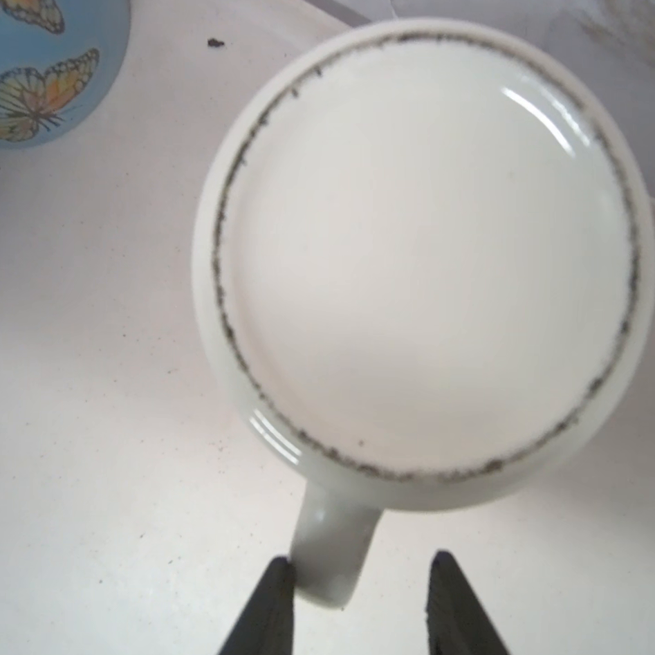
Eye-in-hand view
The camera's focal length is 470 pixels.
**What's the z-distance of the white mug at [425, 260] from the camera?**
76 mm.

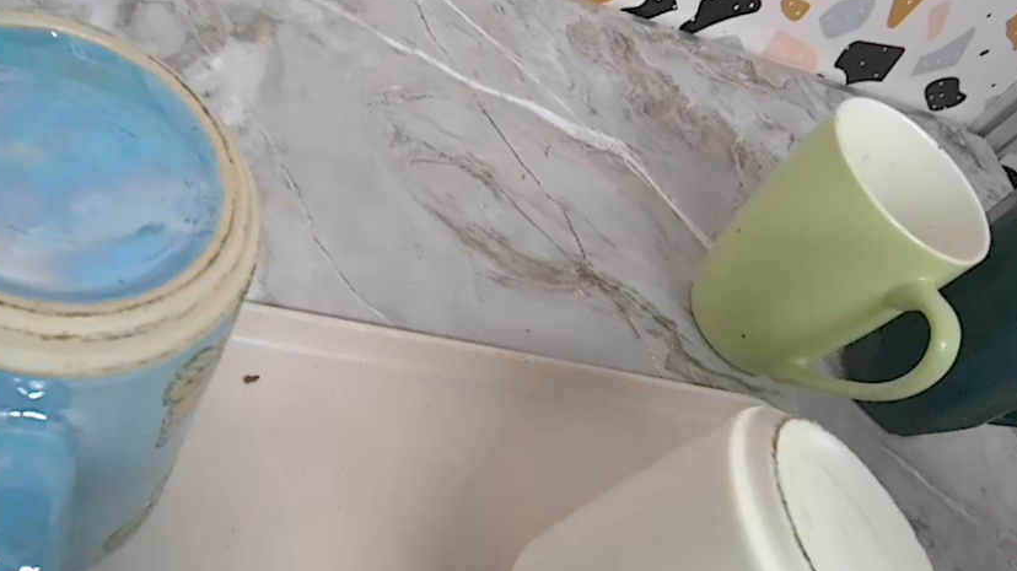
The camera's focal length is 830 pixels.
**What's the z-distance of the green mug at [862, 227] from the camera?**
326 mm.

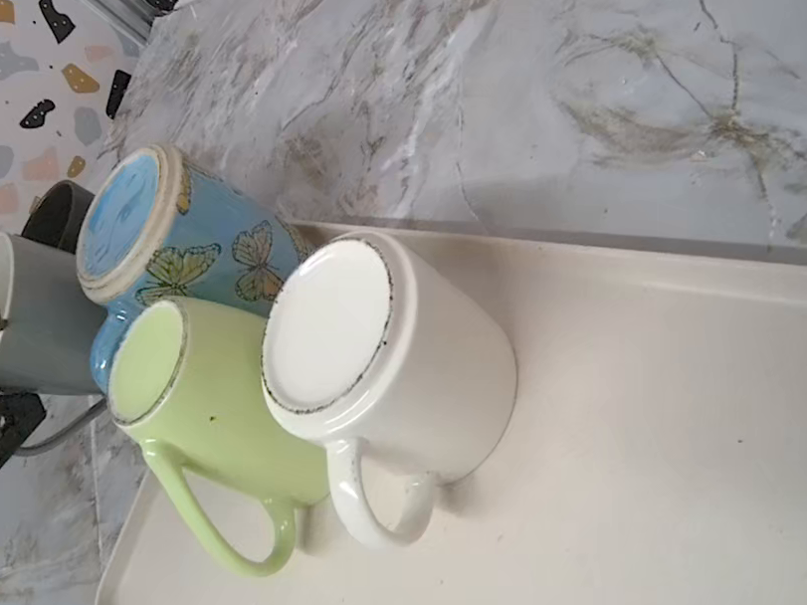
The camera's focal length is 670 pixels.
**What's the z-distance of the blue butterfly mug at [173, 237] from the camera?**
313 mm.

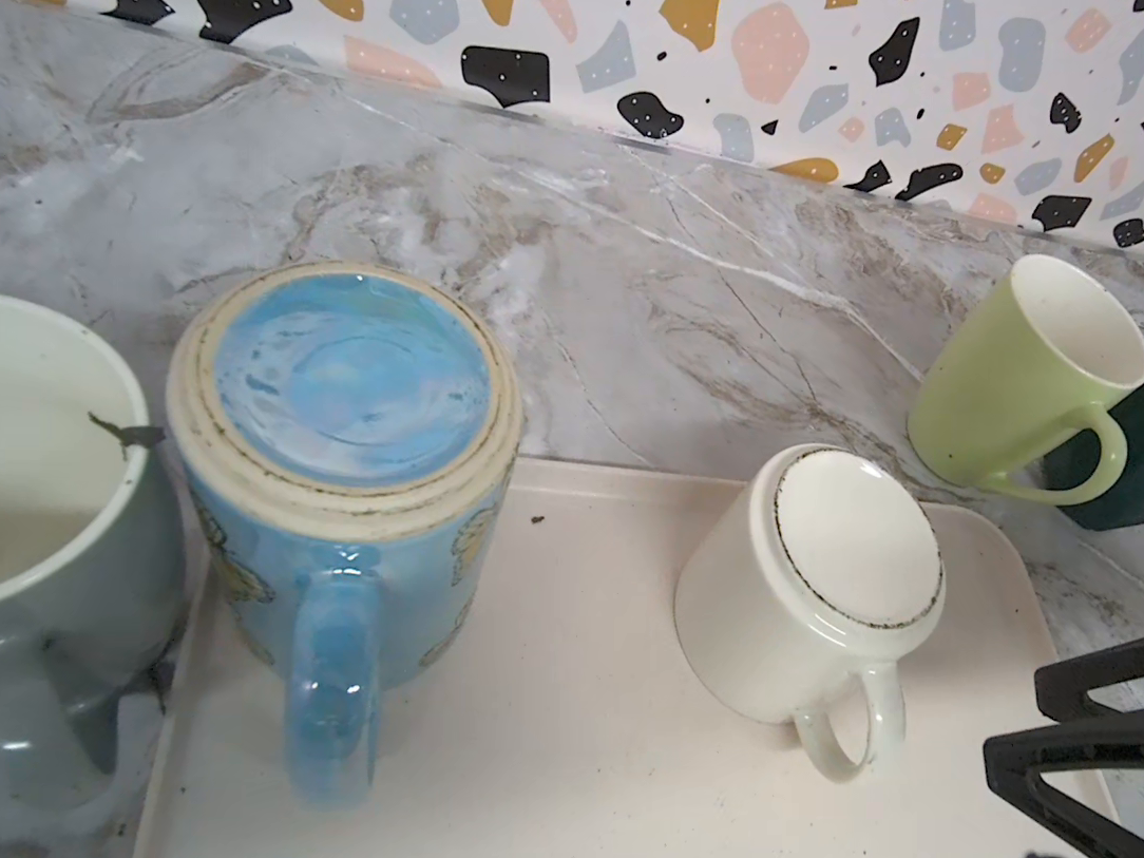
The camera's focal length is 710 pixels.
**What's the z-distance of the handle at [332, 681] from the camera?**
162 mm.

